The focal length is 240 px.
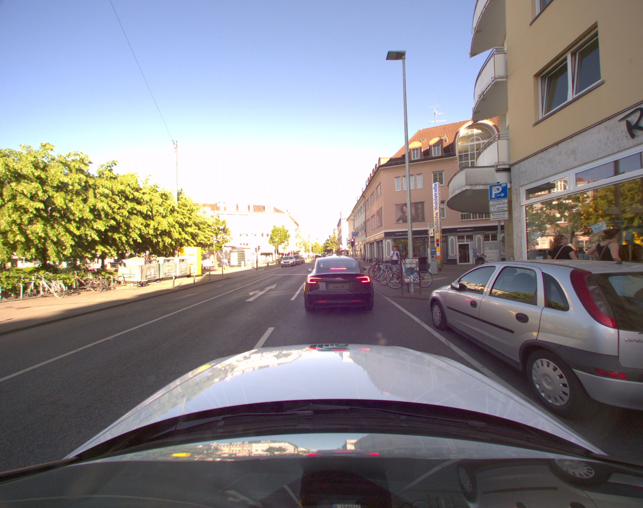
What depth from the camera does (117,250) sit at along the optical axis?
15.1 meters

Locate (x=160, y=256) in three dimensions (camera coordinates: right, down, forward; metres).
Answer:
(-12.58, 0.32, 18.31)

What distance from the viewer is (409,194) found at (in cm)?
856

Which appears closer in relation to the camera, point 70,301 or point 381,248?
point 70,301

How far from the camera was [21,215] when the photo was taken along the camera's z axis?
9.66 meters

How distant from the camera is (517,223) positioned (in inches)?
328

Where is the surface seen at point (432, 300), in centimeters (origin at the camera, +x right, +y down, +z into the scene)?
(224, 100, 507)

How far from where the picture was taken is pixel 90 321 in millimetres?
6432

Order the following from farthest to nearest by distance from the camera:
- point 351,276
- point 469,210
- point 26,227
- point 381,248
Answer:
point 381,248
point 469,210
point 26,227
point 351,276

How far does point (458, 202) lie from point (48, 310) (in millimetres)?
16192

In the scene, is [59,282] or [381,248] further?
[381,248]

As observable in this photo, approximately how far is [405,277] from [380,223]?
834 inches

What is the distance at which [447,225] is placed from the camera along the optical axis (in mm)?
25070

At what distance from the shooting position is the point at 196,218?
2008 cm

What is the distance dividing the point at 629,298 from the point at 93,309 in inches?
482

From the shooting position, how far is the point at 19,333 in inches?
228

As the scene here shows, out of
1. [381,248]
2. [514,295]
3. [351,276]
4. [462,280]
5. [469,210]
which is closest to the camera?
[514,295]

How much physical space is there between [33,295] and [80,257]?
7.82 feet

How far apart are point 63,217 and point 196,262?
8.93 meters

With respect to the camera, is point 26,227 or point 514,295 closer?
point 514,295

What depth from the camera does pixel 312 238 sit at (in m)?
64.7

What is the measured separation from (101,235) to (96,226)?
142 centimetres

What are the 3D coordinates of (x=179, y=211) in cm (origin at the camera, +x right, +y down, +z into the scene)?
(-1131, -314, 1863)
